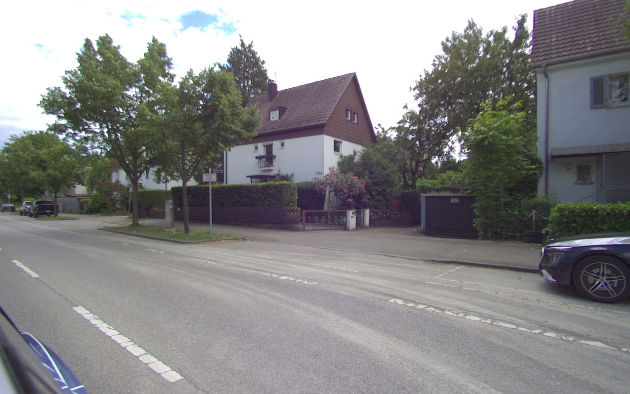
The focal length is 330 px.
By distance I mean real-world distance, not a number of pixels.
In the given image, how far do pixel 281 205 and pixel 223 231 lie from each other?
3.14m

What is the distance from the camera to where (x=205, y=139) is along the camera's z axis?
13.9 meters

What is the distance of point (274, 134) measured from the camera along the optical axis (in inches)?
958

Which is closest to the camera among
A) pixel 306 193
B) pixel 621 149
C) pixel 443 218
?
pixel 621 149

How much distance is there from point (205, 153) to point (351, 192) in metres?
8.31

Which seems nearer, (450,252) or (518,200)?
(450,252)

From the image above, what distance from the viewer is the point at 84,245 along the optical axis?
11619 mm

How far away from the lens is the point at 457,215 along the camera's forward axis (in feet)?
52.3

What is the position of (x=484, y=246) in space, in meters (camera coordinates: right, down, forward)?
(5.12, 1.44, 9.60)

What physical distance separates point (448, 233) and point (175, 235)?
12796 millimetres

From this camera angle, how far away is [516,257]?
26.1ft

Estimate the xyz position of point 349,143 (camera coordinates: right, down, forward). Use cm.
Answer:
(304, -390, 2497)

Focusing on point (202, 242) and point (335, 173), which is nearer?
point (202, 242)

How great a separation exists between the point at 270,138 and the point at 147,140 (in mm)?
9497

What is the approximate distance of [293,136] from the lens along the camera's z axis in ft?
76.4

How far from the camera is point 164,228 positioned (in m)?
18.3

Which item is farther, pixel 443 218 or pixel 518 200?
pixel 443 218

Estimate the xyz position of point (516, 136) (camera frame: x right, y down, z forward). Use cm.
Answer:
(749, -209, 1188)

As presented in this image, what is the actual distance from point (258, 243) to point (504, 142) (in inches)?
385

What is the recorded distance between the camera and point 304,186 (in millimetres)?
20020

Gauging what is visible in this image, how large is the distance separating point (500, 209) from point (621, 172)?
3830 millimetres

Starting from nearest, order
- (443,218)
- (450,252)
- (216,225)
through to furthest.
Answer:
(450,252) < (443,218) < (216,225)

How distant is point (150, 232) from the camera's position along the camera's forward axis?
51.2ft
